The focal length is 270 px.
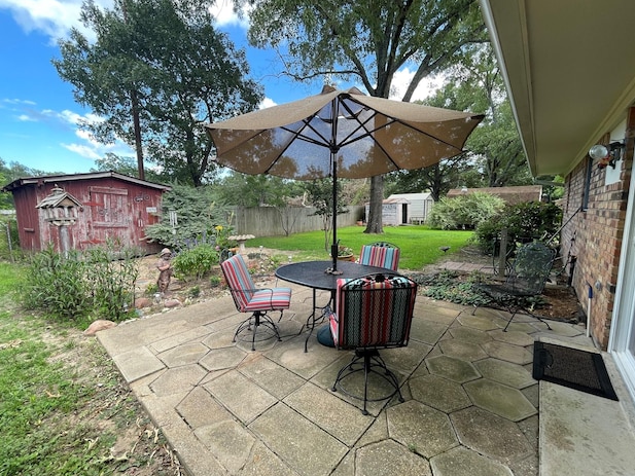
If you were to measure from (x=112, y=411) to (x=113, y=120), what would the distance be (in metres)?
13.7

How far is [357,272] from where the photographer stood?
3.04 metres

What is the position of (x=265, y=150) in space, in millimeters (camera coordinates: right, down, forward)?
(-650, -1080, 3331)

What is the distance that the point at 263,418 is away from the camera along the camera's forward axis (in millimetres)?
1794

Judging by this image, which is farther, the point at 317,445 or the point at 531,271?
the point at 531,271

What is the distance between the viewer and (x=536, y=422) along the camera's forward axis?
178cm

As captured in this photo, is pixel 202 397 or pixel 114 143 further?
pixel 114 143

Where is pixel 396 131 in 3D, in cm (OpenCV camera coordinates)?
(94, -128, 325)

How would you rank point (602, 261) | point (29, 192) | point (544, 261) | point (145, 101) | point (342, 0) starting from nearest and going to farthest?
point (602, 261), point (544, 261), point (29, 192), point (342, 0), point (145, 101)

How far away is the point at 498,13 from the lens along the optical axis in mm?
1251

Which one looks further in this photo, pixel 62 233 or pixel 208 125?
pixel 62 233

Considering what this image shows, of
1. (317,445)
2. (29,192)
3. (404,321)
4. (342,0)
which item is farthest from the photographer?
(342,0)

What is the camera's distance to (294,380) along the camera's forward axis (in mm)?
2202

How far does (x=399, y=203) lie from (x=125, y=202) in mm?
18827

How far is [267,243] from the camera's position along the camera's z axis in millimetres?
11113

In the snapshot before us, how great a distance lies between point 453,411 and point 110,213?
956 cm

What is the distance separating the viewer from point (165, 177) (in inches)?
498

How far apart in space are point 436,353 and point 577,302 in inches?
113

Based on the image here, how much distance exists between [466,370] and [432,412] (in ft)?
2.26

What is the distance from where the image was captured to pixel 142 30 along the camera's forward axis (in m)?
10.4

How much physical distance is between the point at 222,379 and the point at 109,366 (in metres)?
1.17

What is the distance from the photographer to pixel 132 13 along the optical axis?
10150 mm

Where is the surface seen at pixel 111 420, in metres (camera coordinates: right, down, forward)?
(-1.43, 1.27, 1.85)
